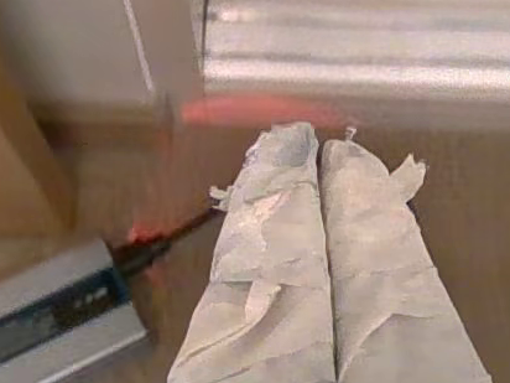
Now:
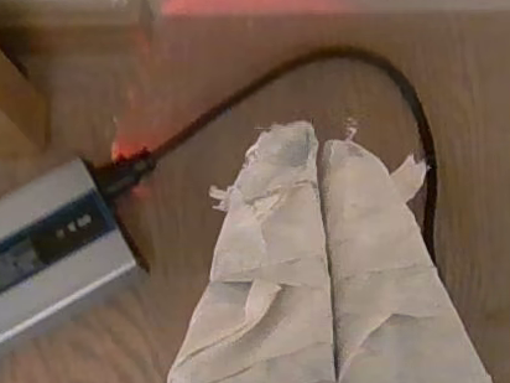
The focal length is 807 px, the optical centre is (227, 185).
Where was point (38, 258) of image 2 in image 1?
[56, 324]
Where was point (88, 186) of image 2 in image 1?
[107, 262]
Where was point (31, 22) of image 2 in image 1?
[70, 119]
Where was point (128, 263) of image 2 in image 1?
[137, 333]
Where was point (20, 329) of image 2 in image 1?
out of view
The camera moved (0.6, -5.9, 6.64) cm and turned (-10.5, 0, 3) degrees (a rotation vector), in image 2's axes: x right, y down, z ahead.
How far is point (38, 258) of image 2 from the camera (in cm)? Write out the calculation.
Match in image 1: (56, 324)
Lens distortion: small
Corrected for the turn = (56, 324) rotated by (10.5, 0, -3) degrees = (62, 183)
Shift in y = 183 - 258 = -75 px
Pixels from centre = 183 - 185 = -2 px
Depth = (focal length * move down - pixels from centre * move ahead) / shift = (807 * (-5.9) - (-2) * 6.64) / (-75) = (-4761.3 - (-13.28)) / (-75) = -4748.02 / (-75) = 63.3 cm
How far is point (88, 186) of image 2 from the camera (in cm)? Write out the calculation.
Match in image 1: (107, 262)
Lens distortion: small
Corrected for the turn = (107, 262) rotated by (10.5, 0, -3) degrees = (107, 120)
Shift in y = 120 - 186 = -66 px
Pixels from centre = 120 - 185 = -65 px
Depth = (focal length * move down - pixels from centre * move ahead) / shift = (807 * (-5.9) - (-65) * 6.64) / (-66) = (-4761.3 - (-431.6)) / (-66) = -4329.7 / (-66) = 65.6 cm
